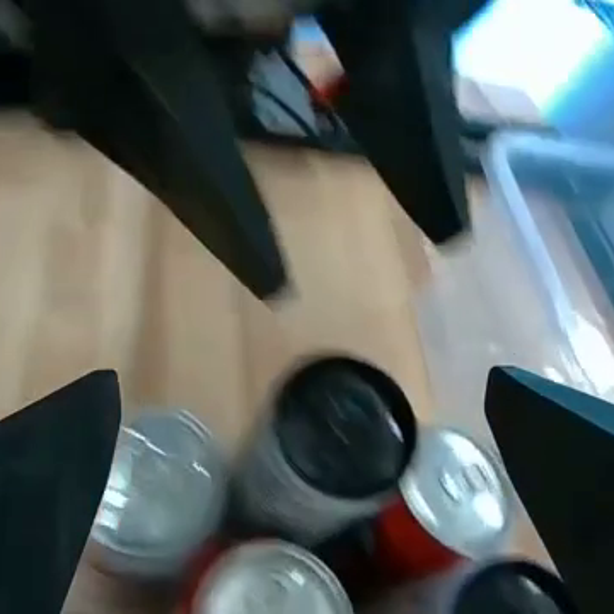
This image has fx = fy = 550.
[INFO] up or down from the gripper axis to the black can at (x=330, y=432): down
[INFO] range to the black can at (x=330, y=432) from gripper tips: 0.09 m
